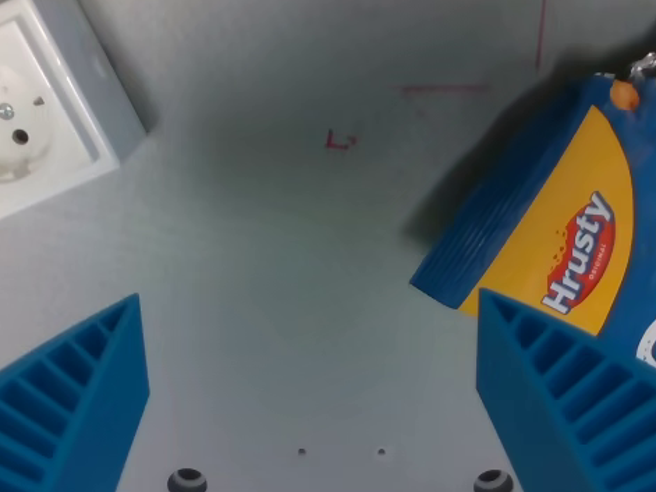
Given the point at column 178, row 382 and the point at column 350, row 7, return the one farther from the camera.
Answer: the point at column 178, row 382
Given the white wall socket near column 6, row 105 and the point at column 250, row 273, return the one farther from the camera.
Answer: the point at column 250, row 273
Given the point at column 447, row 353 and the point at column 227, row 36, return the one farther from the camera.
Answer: the point at column 447, row 353
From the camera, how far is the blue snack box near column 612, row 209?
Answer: roughly 30.8 centimetres
